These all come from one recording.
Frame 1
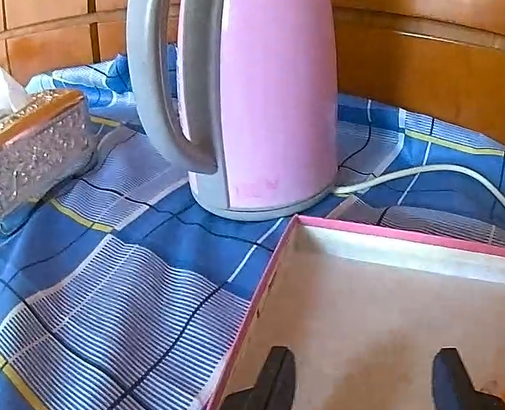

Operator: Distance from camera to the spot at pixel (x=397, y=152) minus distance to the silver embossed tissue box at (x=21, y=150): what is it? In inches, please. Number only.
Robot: 2.6
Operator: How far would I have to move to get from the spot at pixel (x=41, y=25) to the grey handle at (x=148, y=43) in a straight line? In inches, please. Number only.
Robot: 27.1
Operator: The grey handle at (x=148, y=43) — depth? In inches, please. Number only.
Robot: 9.6
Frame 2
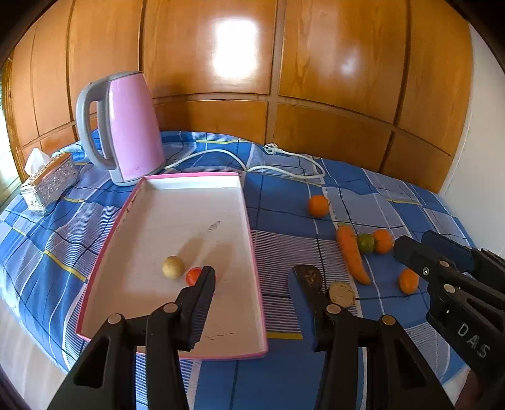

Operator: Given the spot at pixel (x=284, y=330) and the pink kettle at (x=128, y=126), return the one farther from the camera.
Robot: pink kettle at (x=128, y=126)
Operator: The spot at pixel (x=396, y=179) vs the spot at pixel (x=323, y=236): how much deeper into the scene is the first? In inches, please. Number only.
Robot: 8.3
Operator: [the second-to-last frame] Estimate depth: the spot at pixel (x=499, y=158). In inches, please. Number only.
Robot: 15.9
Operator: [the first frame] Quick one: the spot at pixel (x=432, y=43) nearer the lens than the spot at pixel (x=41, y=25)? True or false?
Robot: True
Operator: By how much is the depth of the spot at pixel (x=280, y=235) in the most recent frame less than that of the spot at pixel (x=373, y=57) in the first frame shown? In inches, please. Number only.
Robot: 7.0
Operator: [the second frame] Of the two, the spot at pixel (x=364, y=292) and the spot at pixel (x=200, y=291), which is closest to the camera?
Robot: spot at pixel (x=200, y=291)
